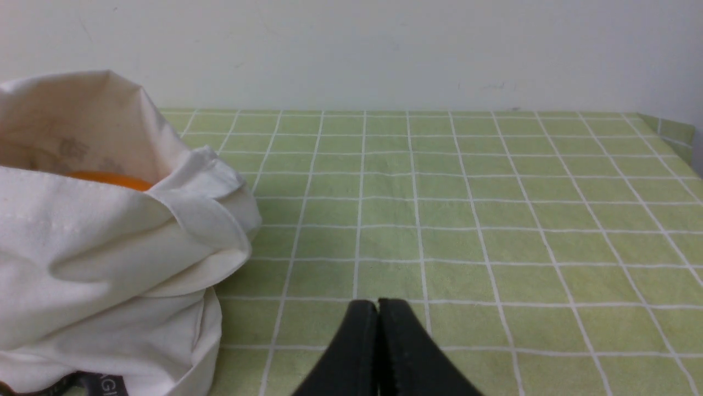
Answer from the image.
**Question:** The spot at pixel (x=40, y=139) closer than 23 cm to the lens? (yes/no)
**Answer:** no

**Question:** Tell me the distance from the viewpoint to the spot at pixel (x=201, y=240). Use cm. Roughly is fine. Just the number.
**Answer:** 26

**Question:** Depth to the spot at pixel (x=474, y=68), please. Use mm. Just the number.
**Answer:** 567

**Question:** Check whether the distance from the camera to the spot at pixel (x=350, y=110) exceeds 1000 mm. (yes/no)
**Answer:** no

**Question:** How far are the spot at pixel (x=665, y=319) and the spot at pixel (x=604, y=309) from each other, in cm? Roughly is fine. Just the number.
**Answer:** 4

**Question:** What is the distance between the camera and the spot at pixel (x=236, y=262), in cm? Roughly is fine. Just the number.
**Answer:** 27

